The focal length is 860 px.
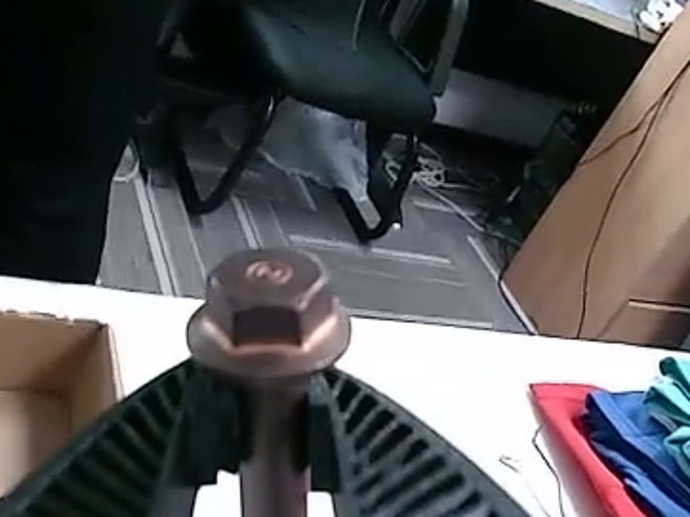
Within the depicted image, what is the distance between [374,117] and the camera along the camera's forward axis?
5.564ft

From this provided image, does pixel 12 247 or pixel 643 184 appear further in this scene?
pixel 643 184

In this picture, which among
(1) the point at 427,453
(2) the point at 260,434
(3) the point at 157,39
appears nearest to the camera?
(1) the point at 427,453

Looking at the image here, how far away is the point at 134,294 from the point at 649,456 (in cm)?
32.9

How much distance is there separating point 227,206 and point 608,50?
1.195m

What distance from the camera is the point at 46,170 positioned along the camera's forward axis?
3.098 feet

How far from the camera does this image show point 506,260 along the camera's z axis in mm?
2124

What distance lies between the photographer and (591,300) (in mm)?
1854

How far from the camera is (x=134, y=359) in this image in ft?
1.523

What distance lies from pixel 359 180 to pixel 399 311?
0.422 metres

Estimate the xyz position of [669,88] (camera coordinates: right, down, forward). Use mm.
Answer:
(651, -341, 1751)

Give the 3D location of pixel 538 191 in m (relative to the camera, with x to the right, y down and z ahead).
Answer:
(0.489, -0.169, 2.197)

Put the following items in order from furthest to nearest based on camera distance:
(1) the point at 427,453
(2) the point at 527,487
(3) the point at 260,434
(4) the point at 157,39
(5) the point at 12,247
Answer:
1. (5) the point at 12,247
2. (4) the point at 157,39
3. (2) the point at 527,487
4. (3) the point at 260,434
5. (1) the point at 427,453

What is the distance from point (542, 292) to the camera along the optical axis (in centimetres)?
195.2

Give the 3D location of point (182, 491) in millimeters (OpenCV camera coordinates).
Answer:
(-21, 29, 109)

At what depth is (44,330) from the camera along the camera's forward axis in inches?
15.60

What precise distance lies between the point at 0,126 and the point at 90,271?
235mm

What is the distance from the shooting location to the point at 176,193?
1.752 metres

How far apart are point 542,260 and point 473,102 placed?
602 mm

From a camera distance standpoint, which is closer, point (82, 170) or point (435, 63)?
point (82, 170)

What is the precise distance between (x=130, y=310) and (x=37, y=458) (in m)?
0.118

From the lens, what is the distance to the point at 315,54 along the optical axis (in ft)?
5.466

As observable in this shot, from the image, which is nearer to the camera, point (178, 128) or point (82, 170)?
point (82, 170)
